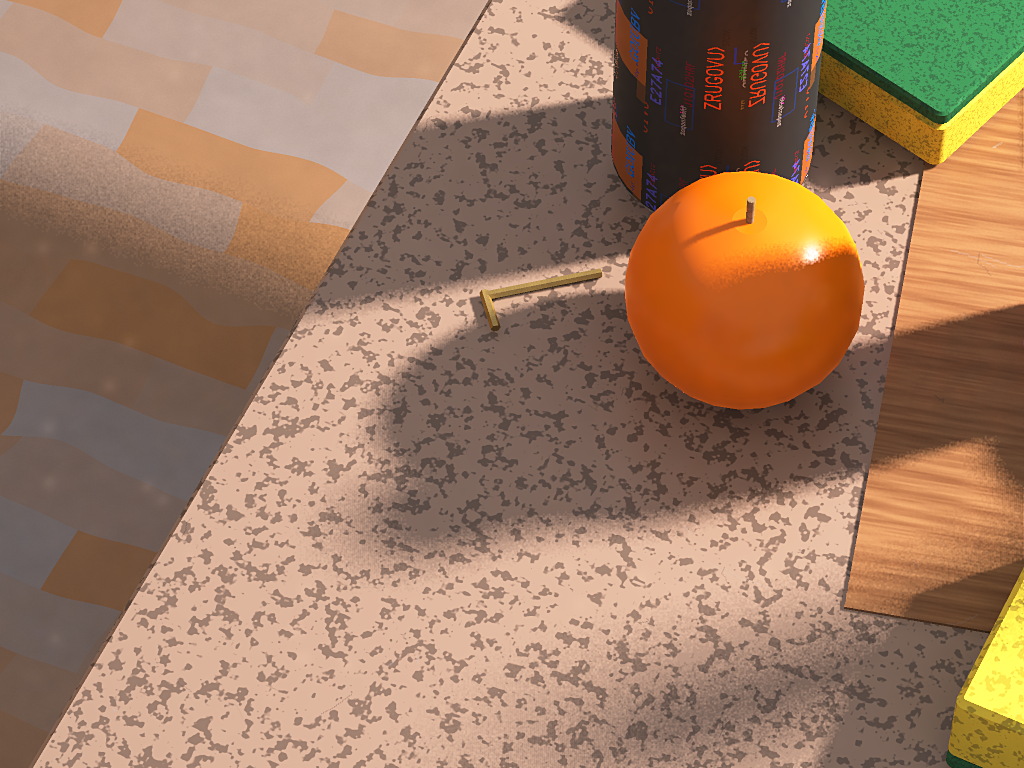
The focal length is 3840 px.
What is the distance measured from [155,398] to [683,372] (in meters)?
0.985

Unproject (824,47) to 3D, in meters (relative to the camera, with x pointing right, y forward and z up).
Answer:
(0.103, 1.263, 0.111)

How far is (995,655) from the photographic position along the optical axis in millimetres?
1108

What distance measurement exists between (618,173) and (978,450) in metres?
0.154

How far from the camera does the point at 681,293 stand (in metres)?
1.161

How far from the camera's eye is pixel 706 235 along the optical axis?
1.163 metres

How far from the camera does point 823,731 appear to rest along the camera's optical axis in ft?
3.727

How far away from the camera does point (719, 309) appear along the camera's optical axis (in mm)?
1157

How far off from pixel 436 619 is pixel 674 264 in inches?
5.10

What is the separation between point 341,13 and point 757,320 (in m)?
1.172

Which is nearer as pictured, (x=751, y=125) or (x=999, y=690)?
(x=999, y=690)

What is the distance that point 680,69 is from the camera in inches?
46.73

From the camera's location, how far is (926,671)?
114.9 cm

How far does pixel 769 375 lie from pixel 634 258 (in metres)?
0.056

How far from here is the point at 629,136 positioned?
1.232 metres

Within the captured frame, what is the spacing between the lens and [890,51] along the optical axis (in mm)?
1258

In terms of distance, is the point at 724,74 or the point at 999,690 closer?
the point at 999,690

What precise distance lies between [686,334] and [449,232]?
118 mm

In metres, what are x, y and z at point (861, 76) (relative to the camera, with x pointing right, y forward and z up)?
(0.115, 1.260, 0.101)

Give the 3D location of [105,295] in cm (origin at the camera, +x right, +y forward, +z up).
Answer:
(-23.0, 216.9, 5.0)
